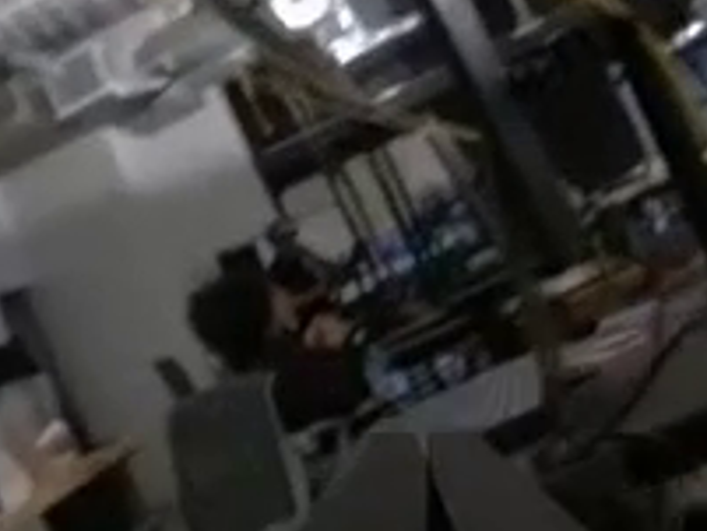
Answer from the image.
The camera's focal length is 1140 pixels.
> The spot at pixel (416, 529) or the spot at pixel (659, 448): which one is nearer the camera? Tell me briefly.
Closer: the spot at pixel (416, 529)
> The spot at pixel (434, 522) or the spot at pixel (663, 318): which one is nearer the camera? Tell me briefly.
Closer: the spot at pixel (434, 522)
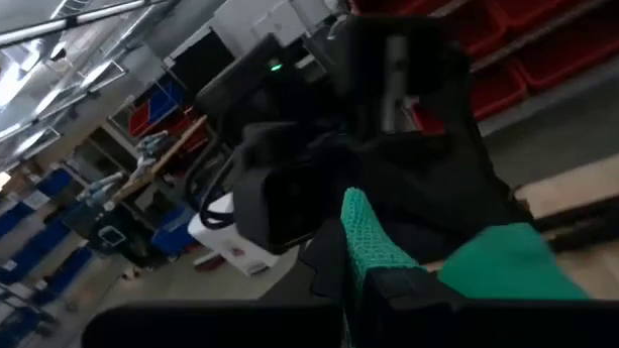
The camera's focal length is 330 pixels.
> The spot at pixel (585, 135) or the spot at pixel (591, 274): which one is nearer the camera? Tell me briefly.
Closer: the spot at pixel (591, 274)
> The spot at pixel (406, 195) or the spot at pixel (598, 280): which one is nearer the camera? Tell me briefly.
Closer: the spot at pixel (406, 195)
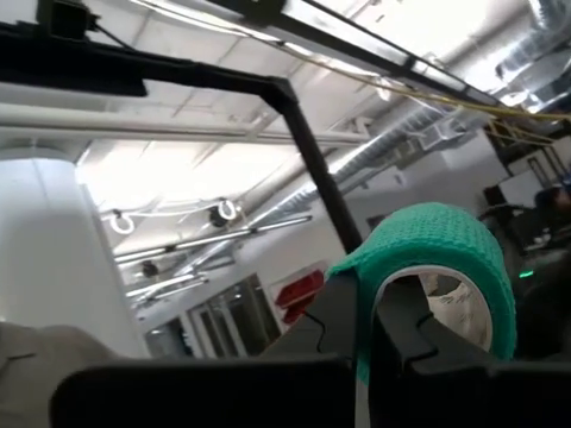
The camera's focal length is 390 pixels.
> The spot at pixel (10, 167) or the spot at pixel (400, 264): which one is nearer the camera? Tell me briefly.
Closer: the spot at pixel (400, 264)
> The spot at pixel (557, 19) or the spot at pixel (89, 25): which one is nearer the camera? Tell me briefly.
Closer: the spot at pixel (89, 25)
